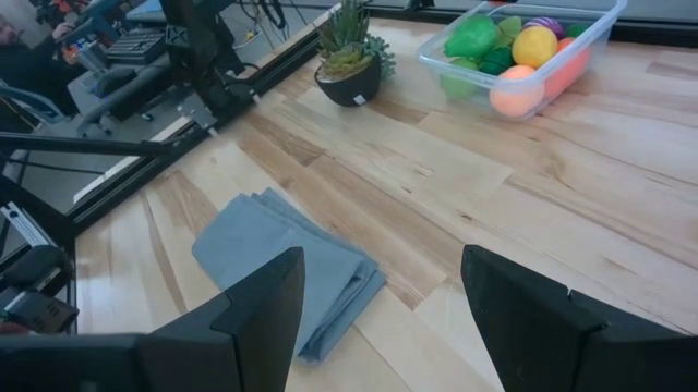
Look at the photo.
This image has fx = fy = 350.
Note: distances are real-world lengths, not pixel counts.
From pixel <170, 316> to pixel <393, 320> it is 270 mm.
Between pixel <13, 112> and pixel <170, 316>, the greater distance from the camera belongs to pixel <13, 112>.
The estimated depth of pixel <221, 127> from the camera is 687 mm.
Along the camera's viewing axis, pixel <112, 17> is 3095 mm out.
